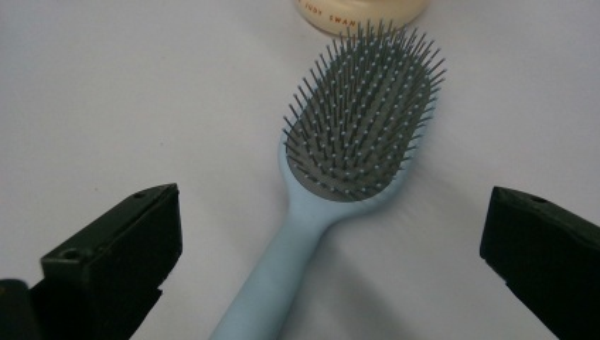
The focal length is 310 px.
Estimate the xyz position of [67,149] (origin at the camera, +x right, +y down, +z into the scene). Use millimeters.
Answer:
(-151, -14, 199)

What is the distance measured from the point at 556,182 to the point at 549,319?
132mm

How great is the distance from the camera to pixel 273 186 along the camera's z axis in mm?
179

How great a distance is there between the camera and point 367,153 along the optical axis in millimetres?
154

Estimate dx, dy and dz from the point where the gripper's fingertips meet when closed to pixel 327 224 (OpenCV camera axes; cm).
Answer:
(0.5, 1.8, 4.1)

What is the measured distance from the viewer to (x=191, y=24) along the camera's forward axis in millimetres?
235

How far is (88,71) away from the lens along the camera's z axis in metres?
0.22

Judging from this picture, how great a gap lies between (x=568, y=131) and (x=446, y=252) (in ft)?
0.36

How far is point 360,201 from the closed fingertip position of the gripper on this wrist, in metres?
0.05

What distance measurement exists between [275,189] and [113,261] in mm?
120

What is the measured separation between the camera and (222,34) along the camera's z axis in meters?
0.23

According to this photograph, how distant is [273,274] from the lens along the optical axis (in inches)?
5.56

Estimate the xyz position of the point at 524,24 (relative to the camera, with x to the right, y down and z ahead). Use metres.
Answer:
(0.159, -0.103, 0.214)

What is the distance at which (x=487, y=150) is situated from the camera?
179 mm

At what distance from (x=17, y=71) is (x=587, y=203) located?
0.38 metres

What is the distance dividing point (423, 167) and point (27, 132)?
25.9 cm

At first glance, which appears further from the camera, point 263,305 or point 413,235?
point 413,235

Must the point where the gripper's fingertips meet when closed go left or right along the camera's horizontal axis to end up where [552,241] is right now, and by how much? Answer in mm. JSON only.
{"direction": "right", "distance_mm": 49}

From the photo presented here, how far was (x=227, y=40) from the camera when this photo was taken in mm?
226

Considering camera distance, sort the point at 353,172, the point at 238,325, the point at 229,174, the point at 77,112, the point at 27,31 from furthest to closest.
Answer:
the point at 27,31, the point at 77,112, the point at 229,174, the point at 353,172, the point at 238,325

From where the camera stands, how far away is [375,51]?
0.19 meters

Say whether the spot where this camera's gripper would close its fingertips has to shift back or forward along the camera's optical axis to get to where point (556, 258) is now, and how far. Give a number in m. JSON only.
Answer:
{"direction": "back", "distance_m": 0.044}

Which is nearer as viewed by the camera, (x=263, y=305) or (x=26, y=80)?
(x=263, y=305)

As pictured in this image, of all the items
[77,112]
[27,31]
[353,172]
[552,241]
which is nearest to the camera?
[552,241]

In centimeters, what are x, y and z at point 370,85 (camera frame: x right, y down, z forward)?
(4.0, -4.8, 17.4)

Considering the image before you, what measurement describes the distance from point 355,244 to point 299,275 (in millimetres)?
37

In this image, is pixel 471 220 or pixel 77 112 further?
pixel 77 112
